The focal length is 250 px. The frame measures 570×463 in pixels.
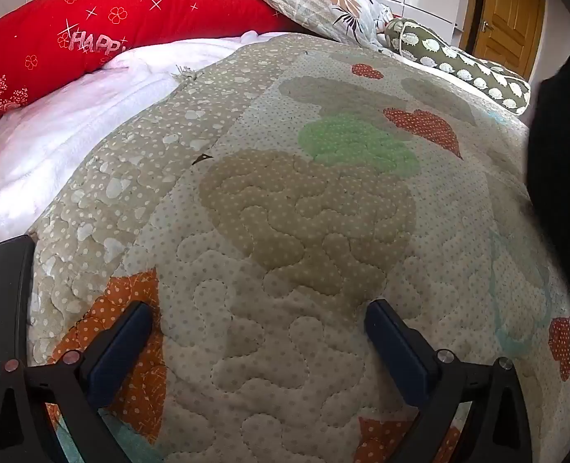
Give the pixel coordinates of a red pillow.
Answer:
(66,42)

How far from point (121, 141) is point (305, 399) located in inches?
8.39

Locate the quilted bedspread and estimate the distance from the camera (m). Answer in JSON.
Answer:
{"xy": [271, 268], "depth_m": 0.114}

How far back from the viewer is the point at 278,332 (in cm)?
9.7

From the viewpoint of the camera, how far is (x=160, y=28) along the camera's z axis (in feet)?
1.097

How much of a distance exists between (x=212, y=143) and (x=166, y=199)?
0.193ft

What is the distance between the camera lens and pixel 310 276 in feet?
0.374

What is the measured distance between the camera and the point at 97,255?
107 millimetres

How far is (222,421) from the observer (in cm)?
7.2

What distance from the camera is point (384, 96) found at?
0.254 metres

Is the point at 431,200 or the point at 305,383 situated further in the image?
the point at 431,200

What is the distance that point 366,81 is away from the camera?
274 millimetres

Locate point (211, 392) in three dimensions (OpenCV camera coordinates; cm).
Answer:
(-2.6, 6.1, 7.9)

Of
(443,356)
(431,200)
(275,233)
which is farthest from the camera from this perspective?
(431,200)

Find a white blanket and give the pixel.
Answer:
(24, 157)

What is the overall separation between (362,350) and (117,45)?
58.2 cm

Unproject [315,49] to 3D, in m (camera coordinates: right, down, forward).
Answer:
(0.057, -0.292, 0.332)

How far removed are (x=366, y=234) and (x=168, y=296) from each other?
0.334ft

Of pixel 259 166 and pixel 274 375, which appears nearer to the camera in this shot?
pixel 274 375

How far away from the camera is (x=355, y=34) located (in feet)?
1.317
